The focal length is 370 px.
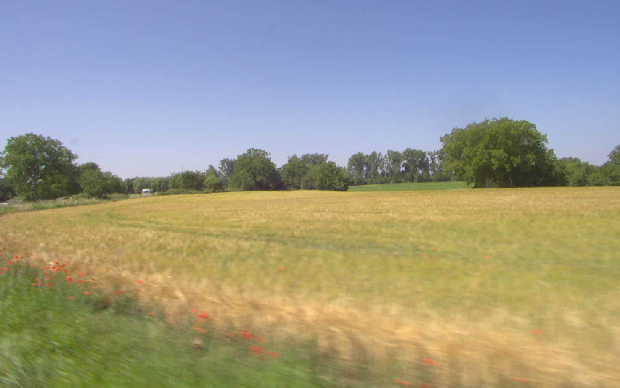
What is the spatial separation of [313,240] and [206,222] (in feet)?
28.5

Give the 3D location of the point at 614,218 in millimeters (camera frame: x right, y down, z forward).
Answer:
(12097, 940, 15021)

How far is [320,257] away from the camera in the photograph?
8.70 meters

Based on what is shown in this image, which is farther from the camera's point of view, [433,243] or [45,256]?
[433,243]

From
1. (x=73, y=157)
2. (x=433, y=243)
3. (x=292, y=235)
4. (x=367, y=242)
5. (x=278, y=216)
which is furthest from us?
(x=73, y=157)

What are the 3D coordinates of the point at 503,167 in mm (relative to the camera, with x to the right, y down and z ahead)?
(40566, -5339, 79178)

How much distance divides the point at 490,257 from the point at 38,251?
10196 millimetres

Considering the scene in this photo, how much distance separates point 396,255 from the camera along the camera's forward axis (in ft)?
31.4

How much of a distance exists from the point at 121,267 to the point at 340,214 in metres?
13.4

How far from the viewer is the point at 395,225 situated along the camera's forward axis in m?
14.1

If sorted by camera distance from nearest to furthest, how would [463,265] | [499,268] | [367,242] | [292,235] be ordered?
[499,268]
[463,265]
[367,242]
[292,235]

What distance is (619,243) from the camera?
9608 millimetres

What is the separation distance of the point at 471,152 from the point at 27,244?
272 feet

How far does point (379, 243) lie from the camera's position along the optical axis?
35.7 ft

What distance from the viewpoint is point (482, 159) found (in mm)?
78512

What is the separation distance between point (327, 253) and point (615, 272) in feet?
19.5

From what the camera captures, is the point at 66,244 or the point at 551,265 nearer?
the point at 551,265

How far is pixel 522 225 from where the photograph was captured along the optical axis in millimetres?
13550

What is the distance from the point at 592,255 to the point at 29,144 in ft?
249

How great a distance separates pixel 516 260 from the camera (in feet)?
26.9

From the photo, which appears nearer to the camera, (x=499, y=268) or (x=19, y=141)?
(x=499, y=268)

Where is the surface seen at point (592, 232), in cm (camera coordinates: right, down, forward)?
(876, 115, 1170)

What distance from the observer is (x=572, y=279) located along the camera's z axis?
6.67m
